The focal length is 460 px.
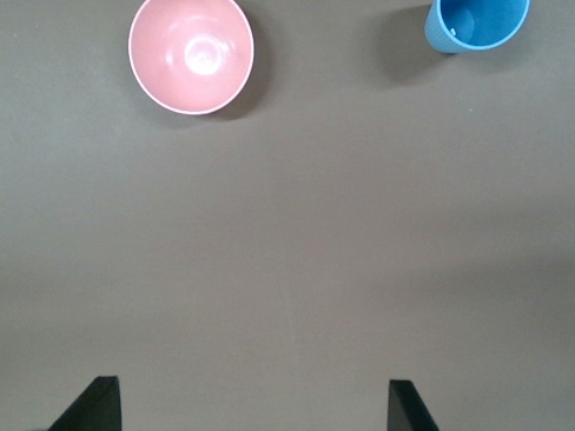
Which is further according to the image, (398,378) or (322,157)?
(398,378)

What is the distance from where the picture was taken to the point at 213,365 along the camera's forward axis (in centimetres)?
60.9

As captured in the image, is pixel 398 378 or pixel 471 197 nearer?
pixel 471 197

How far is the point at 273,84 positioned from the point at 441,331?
14.69 inches

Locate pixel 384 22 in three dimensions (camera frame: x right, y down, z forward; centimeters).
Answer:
(11.1, -21.9, 52.0)

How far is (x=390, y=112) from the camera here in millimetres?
536

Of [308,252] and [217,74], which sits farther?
[308,252]

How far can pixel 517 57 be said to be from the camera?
1.695ft

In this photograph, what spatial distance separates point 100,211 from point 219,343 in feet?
0.756

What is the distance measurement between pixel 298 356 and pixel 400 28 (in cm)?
42.2

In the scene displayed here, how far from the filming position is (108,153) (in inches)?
22.32

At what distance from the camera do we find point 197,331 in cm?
60.2

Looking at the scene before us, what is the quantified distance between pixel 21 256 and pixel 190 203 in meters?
0.241

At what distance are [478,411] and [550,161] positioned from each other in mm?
335

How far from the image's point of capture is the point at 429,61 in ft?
1.719

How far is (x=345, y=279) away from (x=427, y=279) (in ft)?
0.333

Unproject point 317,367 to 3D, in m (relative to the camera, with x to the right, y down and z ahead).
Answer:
(0.040, 0.202, 0.600)

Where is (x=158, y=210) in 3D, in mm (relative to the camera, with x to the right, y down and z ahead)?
(-163, -6, 576)

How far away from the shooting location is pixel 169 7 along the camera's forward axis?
49.8 centimetres

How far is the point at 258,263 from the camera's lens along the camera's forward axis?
580mm

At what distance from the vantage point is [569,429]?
0.592m
